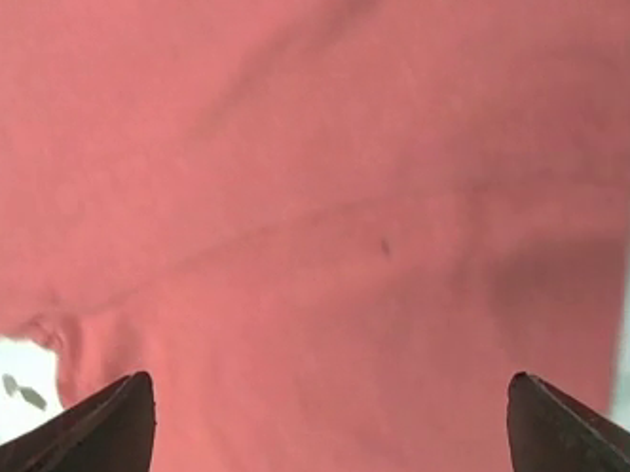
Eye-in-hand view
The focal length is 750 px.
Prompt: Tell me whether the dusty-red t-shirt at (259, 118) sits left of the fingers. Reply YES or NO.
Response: YES.

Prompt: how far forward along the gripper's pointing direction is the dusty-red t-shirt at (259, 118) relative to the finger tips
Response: Roughly 10.2 cm ahead of the tips.

